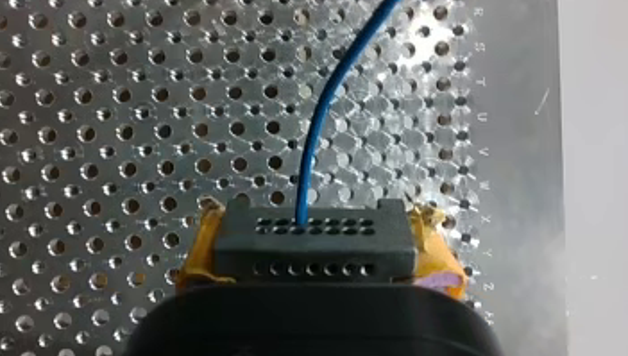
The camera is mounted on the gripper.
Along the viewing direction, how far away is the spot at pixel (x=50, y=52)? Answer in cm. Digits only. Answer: 30.5
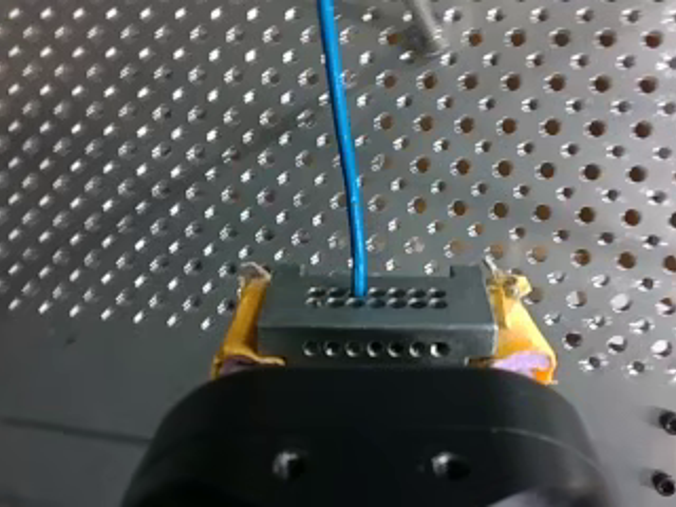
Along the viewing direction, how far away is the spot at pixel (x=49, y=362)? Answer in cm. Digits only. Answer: 40.6
